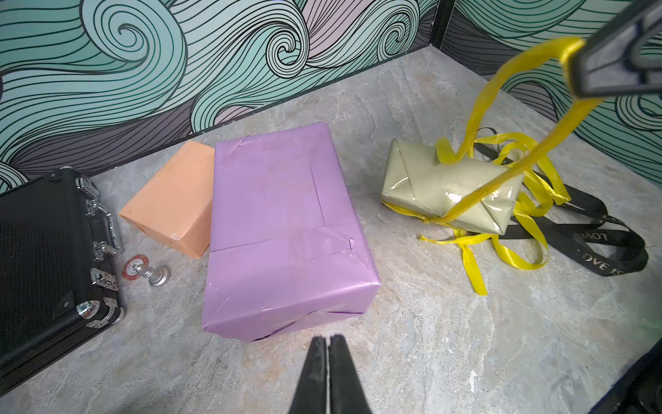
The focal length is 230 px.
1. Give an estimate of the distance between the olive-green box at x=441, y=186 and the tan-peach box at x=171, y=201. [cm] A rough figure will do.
39 cm
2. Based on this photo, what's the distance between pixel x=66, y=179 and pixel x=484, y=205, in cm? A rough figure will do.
64 cm
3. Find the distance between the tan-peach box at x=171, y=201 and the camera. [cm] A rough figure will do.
37 cm
